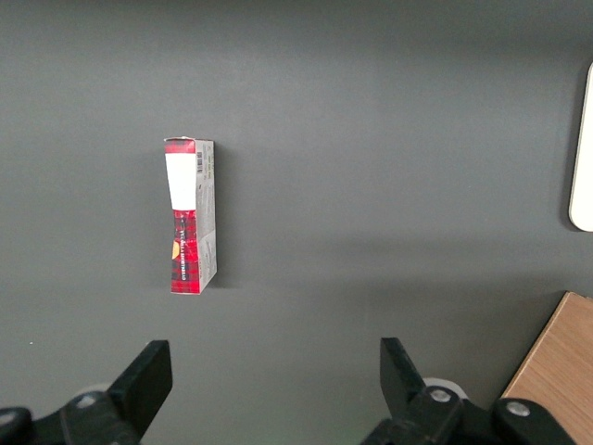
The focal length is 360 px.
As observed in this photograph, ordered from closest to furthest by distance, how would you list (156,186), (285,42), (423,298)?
(285,42) → (156,186) → (423,298)

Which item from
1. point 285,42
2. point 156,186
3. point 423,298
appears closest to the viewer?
point 285,42

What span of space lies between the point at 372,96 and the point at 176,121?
284mm

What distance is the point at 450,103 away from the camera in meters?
0.513

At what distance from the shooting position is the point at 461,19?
49.0 cm

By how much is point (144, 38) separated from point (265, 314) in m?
0.445

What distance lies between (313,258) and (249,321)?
15.0 centimetres

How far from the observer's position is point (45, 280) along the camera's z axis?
57.1cm

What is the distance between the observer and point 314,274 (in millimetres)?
572

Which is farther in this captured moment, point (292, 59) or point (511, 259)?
point (511, 259)

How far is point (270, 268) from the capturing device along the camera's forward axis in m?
0.569

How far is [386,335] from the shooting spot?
624mm

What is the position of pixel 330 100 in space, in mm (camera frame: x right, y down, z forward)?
(45, -181, 513)

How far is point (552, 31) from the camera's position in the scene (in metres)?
0.495

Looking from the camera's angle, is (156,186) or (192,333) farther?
(192,333)

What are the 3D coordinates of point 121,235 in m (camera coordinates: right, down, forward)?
(-0.275, 0.013, 0.556)

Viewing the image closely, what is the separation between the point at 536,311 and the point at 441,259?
187 mm

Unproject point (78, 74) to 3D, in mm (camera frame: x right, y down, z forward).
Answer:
(-313, -216, 505)

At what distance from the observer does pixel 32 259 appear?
22.18 inches

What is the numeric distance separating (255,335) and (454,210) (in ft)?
1.228

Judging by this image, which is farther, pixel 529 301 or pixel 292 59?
pixel 529 301

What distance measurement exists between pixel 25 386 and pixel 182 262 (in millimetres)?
413

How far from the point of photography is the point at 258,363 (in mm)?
607
